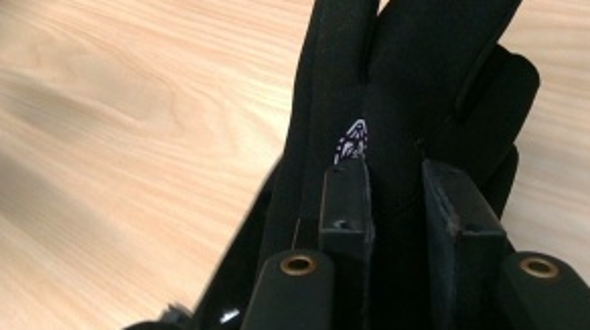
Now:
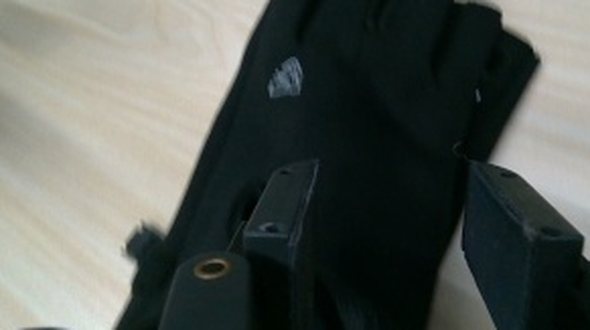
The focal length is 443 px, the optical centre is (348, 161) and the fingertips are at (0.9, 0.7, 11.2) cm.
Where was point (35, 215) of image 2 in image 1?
[68, 296]
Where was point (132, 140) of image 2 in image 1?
[156, 224]
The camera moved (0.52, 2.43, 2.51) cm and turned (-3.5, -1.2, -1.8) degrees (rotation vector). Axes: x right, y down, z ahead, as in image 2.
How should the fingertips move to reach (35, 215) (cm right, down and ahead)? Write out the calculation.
In image 1: (68, 296)
Lens distortion: small
With the camera's turn undone = (68, 296) rotated by (3.5, 1.2, 1.8) degrees = (82, 257)
Disparity in x = 82 - 35 = 47 px
Pixels from centre = 82 - 348 = -266 px
Depth = (focal length × move right - pixels from centre × move ahead) / disparity = (443 × 0.52 - (-266) × 2.51) / 47 = (230.36 - (-667.66)) / 47 = 898.02 / 47 = 19.1 cm
Right of the camera = (x - centre x) × depth / focal length = (35 - 348) × 19.1 / 443 = -13.5 cm
Down from the camera = (y - centre y) × depth / focal length = (215 - 161) × 19.1 / 443 = 2.3 cm
Offset = (right, down, depth) - fingertips = (-13.5, 2.3, 19.1) - (0.9, 0.7, 11.2) = (-14.4, 1.6, 7.9) cm
Would closing now pinch that exact spot? no
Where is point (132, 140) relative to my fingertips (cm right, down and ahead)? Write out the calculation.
In image 1: (156, 224)
Lens distortion: small
With the camera's turn undone = (156, 224) rotated by (3.5, 1.2, 1.8) degrees = (167, 190)
Disparity in y = 190 - 140 = 50 px
Pixels from centre = 190 - 161 = 29 px
Depth = (focal length × move down - pixels from centre × move ahead) / disparity = (443 × 2.43 - 29 × 2.51) / 50 = (1076.49 - 72.79) / 50 = 1003.7 / 50 = 20.1 cm
Right of the camera = (x - centre x) × depth / focal length = (132 - 348) × 20.1 / 443 = -9.8 cm
Down from the camera = (y - centre y) × depth / focal length = (140 - 161) × 20.1 / 443 = -1.0 cm
Offset = (right, down, depth) - fingertips = (-9.8, -1.0, 20.1) - (0.9, 0.7, 11.2) = (-10.7, -1.7, 8.9) cm
Would closing now pinch that exact spot? no
